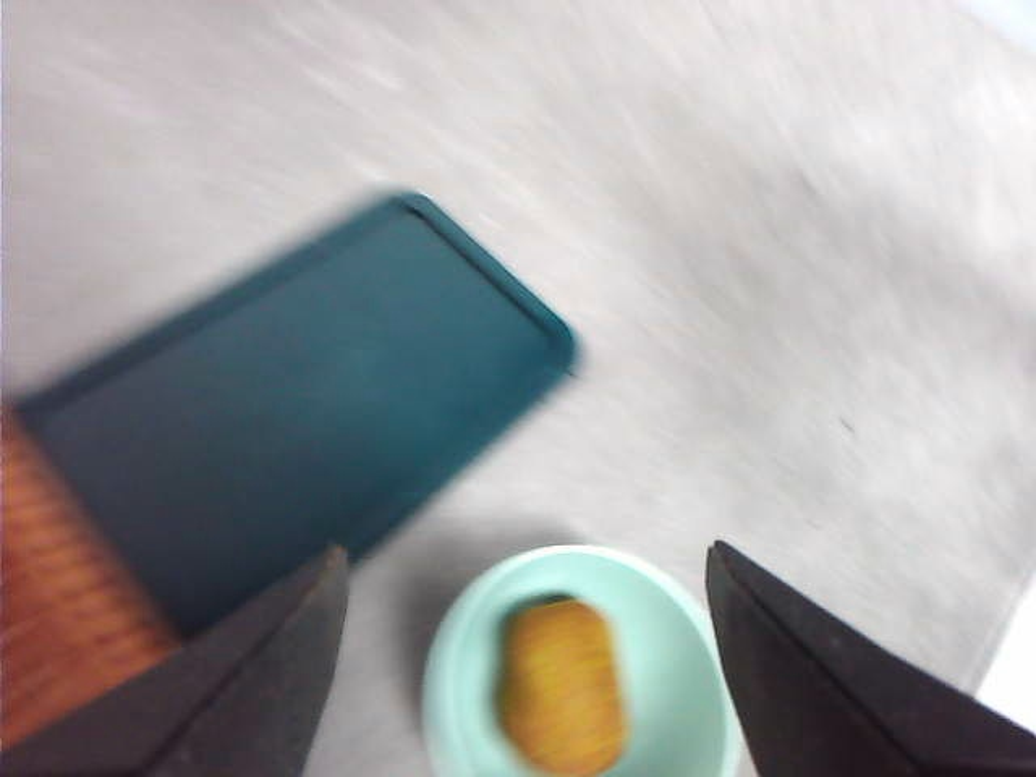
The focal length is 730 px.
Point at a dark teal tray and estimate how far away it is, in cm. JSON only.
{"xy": [293, 413], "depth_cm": 36.9}
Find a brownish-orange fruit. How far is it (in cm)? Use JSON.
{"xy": [559, 695], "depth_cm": 29.4}
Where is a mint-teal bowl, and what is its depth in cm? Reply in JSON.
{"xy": [685, 735], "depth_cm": 30.9}
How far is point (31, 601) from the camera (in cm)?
28.6
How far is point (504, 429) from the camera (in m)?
0.389
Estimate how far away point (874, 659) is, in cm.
8.4
